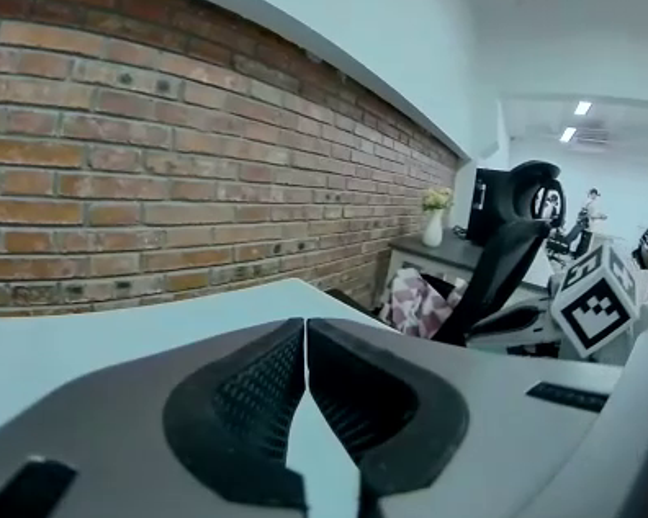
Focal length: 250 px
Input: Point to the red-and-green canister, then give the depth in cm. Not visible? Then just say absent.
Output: absent
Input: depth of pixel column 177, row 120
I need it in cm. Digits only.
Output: 43.9
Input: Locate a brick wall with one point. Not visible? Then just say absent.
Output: column 102, row 160
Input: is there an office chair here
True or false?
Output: true
